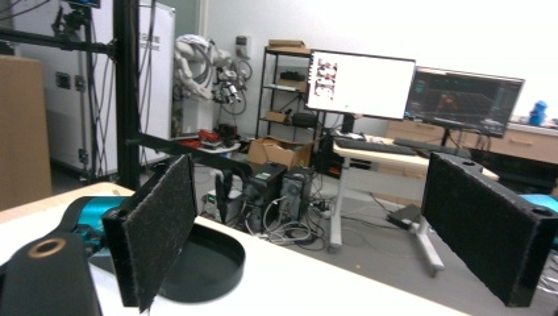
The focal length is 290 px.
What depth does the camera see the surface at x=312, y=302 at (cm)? 44.1 centimeters
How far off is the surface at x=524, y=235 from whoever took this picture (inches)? 2.4 inches
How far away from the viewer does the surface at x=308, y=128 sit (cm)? 338.2 centimeters
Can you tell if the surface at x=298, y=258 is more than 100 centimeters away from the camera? No
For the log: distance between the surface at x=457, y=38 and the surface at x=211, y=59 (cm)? 240.5 centimeters
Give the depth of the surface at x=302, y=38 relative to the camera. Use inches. 125.1 inches
